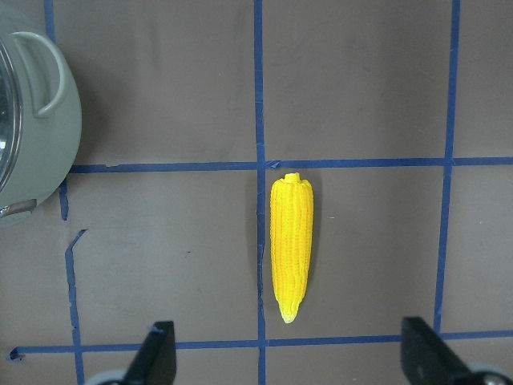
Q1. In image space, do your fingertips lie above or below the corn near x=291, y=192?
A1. Below.

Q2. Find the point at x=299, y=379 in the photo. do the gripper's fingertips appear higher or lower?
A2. Higher.

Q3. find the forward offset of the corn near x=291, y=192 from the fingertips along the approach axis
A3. About 0.271 meters.

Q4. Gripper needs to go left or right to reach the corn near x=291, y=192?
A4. Right.

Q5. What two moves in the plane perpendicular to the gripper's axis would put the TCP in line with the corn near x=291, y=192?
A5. Right by 0.024 meters, up by 0.031 meters.

